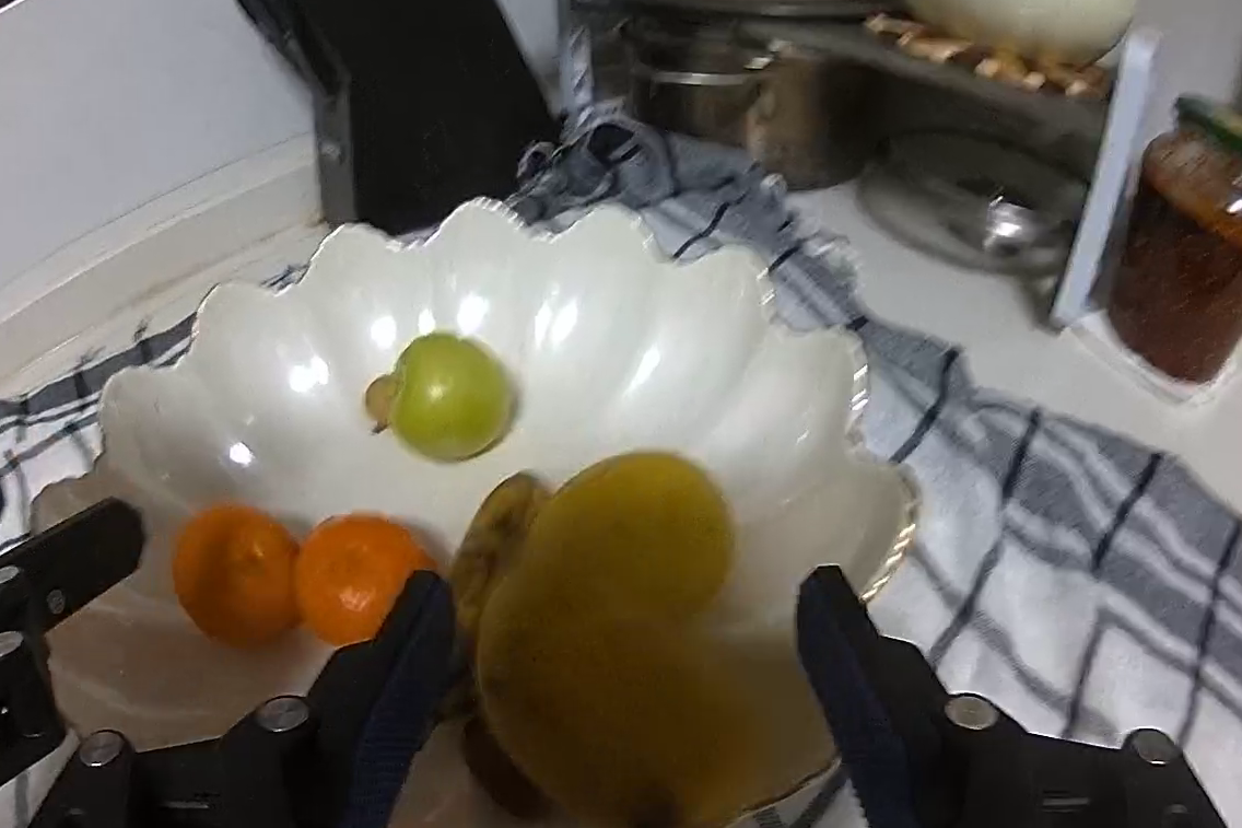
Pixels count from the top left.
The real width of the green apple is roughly 4.8 centimeters.
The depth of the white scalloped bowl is 27.7 centimeters.
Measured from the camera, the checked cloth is 20.2 centimeters away.
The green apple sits 23.7 centimeters from the camera.
